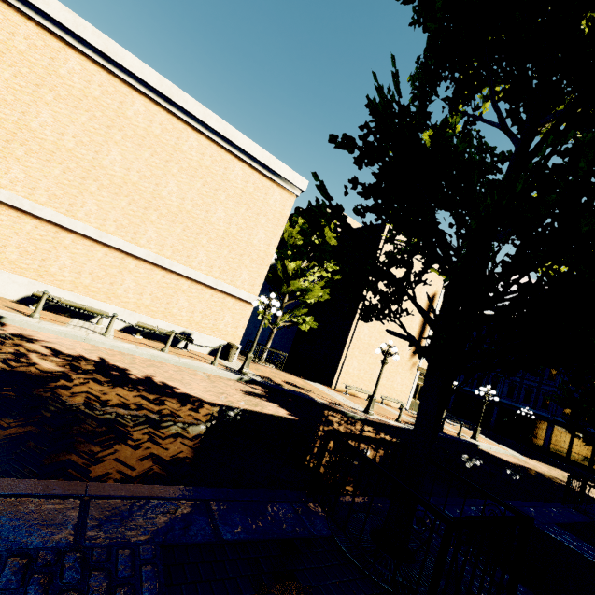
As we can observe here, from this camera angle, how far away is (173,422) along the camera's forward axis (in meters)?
5.76

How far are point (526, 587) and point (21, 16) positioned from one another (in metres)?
19.9

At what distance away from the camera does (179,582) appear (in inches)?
97.7

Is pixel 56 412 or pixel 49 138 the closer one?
pixel 56 412

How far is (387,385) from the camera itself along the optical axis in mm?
21353

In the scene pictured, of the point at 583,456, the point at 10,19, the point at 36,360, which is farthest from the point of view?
the point at 583,456

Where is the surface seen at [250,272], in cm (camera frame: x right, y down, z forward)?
(-242, -131, 1538)

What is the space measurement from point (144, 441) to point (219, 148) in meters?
13.3

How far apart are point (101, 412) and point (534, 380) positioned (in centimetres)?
4006

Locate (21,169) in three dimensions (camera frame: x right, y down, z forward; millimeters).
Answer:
(-9870, -4571, 10663)

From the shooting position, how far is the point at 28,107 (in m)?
10.6

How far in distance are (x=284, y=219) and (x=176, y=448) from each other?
43.3 feet

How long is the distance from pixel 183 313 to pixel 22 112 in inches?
359

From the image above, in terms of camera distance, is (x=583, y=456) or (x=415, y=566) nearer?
(x=415, y=566)

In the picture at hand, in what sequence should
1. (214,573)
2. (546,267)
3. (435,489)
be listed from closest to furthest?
(214,573), (546,267), (435,489)

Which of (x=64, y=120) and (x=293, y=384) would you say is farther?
(x=293, y=384)

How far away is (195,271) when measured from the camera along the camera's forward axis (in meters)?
13.9

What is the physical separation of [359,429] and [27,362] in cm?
984

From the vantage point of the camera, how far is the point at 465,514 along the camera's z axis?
6164 millimetres

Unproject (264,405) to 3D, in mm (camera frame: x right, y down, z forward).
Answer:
(-1043, 3410, 9428)

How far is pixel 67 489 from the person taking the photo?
9.69 ft

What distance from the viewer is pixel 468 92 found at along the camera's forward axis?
474 centimetres

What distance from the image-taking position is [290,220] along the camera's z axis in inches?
1244
